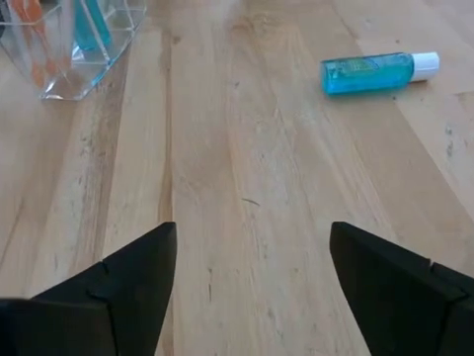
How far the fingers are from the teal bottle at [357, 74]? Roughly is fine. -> approx. 0.21 m
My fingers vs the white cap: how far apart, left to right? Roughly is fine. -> 0.16 m to the right
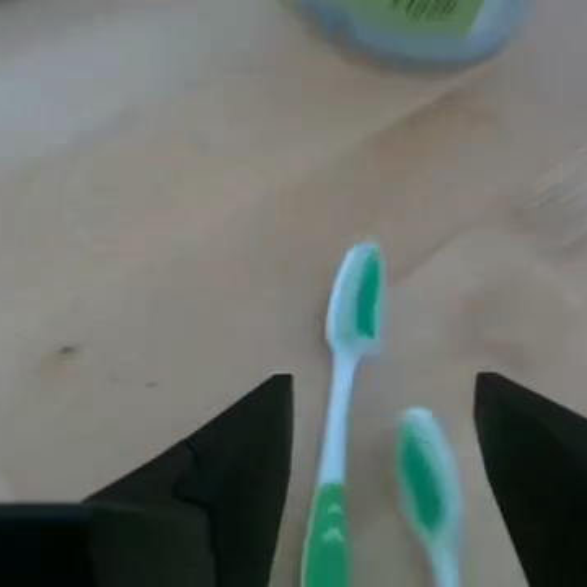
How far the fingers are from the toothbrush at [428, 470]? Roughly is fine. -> approx. 0.05 m
